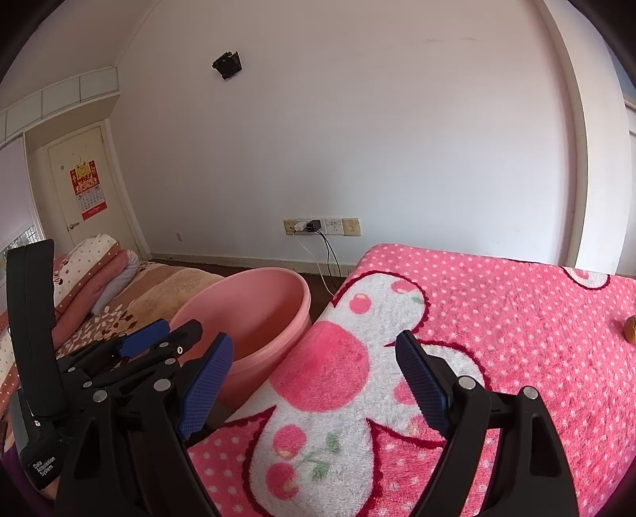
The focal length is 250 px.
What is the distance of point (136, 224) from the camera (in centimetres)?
243.4

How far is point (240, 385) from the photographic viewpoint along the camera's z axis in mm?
237

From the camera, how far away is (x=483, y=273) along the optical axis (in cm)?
28.4

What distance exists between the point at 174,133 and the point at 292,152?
103.8cm

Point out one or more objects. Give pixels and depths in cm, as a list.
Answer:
- pink dotted blanket [497, 318]: 21.8 cm

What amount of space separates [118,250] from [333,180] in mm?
869

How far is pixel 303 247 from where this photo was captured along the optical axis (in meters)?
1.320

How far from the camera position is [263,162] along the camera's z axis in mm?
1144

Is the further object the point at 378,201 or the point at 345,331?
the point at 378,201

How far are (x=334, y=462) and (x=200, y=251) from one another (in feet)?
6.756

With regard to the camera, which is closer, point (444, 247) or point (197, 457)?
point (197, 457)

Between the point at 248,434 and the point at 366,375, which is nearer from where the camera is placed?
the point at 248,434

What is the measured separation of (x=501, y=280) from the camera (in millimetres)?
263

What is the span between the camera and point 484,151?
2.108 ft

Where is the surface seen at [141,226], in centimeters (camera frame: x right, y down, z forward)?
(-216.6, -53.2, 243.6)

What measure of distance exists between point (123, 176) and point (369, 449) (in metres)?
3.311

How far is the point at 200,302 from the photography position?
0.377 meters

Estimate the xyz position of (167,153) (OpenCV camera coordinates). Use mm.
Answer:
(-1152, -902, 1483)
